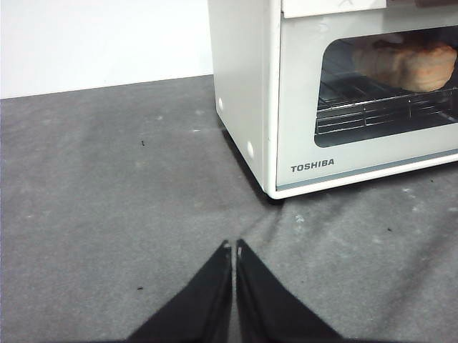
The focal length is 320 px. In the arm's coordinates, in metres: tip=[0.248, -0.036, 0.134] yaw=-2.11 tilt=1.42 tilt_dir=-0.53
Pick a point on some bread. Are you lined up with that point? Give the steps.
Bread: pixel (413, 66)
Where the gripper would land, going straight down: below the picture
Gap right in the picture ≈ 0.170 m
Gap up in the picture ≈ 0.213 m
Picture right, in the arm's axes = (cos(yaw), sin(yaw)) = (cos(-2.11), sin(-2.11)) = (-0.513, -0.858)
Picture up, in the arm's axes = (-sin(yaw), cos(yaw)) = (0.858, -0.513)
Move = gap right × picture right + gap up × picture up = 0.170 × (-0.513, -0.858) + 0.213 × (0.858, -0.513) = (0.096, -0.255) m
New position = tip + move = (0.248, -0.036) + (0.096, -0.255) = (0.344, -0.291) m
Length of the move = √(0.096² + (-0.255)²) = 0.272 m
Lined up (within 0.02 m)? 0.272 ≥ 0.02, so no
